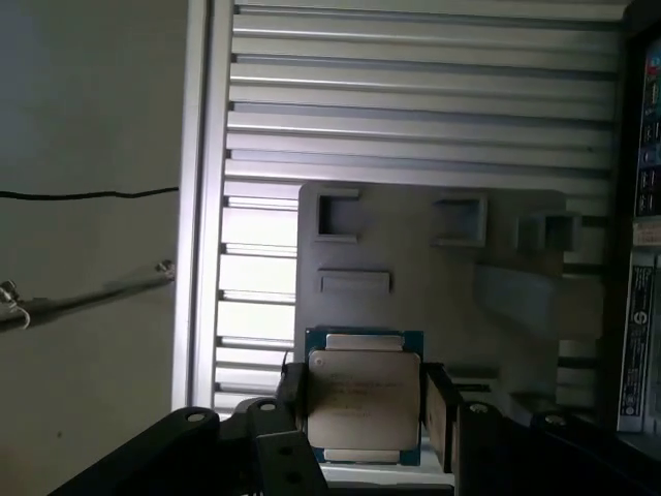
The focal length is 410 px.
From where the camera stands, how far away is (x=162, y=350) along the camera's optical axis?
1206 mm

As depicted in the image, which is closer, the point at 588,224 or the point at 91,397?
the point at 588,224

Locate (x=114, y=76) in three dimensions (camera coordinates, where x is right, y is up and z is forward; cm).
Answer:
(-63.9, 51.7, 118.7)

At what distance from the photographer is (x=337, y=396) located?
156 mm

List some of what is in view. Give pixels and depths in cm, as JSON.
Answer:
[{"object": "cpu", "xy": [363, 398], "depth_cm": 15.5}]

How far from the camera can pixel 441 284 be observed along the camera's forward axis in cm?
33.4

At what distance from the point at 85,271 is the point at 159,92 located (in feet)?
1.88

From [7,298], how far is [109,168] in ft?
2.86

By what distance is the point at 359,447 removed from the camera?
0.16 metres

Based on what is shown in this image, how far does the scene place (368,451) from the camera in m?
0.16

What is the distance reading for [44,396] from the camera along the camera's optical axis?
4.036 feet

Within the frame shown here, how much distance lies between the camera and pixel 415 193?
33.3 cm

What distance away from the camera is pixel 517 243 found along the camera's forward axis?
0.33 metres

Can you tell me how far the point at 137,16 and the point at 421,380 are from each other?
4.593 ft

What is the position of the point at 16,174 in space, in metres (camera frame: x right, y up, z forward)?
(-0.940, 0.235, 1.202)

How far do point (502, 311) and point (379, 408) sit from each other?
148 millimetres

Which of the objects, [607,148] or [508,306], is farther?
[607,148]

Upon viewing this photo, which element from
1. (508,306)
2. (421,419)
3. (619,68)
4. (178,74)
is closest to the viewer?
(421,419)
